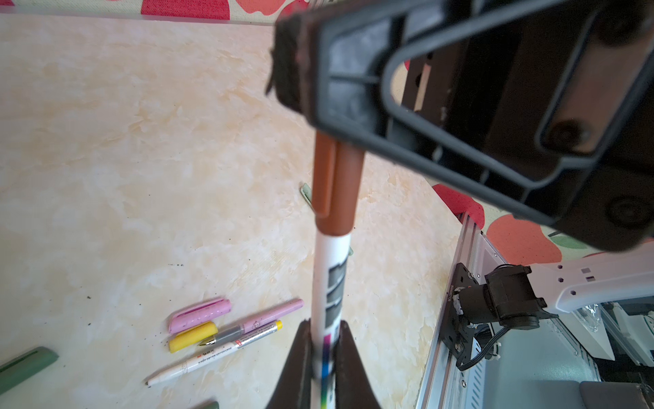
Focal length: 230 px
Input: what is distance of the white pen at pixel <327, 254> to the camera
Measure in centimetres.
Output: 6.5
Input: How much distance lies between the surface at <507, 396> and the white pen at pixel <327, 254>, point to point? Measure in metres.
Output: 0.610
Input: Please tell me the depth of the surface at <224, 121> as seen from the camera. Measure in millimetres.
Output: 376
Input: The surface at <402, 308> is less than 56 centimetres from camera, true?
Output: yes
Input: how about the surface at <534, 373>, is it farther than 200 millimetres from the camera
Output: yes
